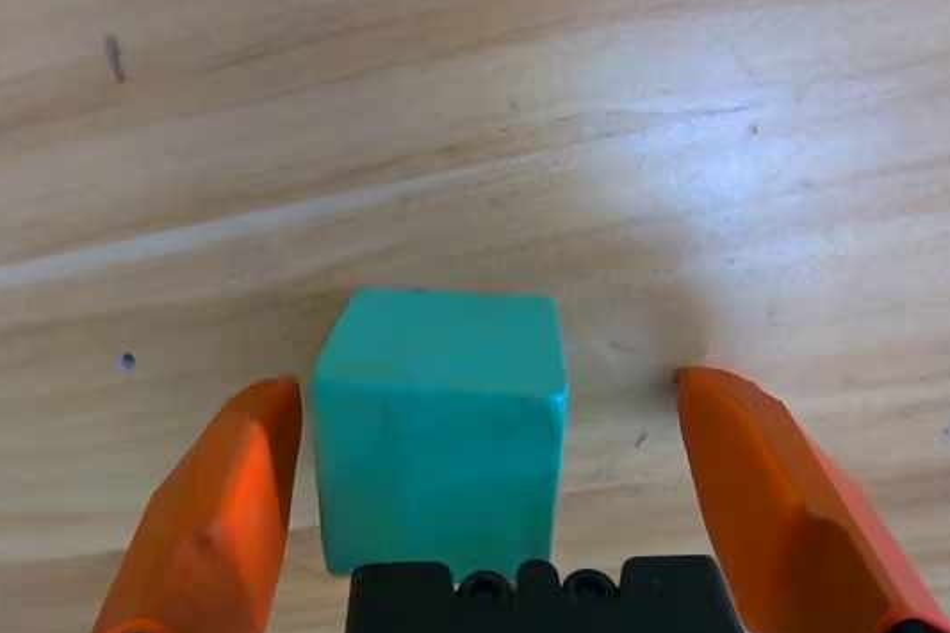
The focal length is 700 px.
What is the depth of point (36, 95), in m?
0.130
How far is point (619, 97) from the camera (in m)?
0.123
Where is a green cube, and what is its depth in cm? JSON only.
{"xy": [441, 428], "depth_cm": 10.9}
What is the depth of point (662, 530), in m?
0.165
